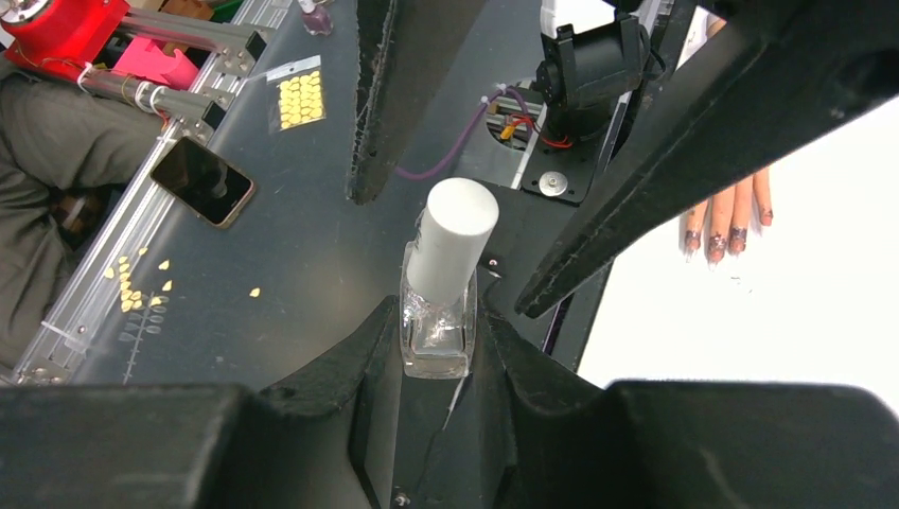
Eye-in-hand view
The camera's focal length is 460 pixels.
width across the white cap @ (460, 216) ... 1.5 centimetres
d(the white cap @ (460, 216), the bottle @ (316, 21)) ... 63.8 centimetres
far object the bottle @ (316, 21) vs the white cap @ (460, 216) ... The bottle
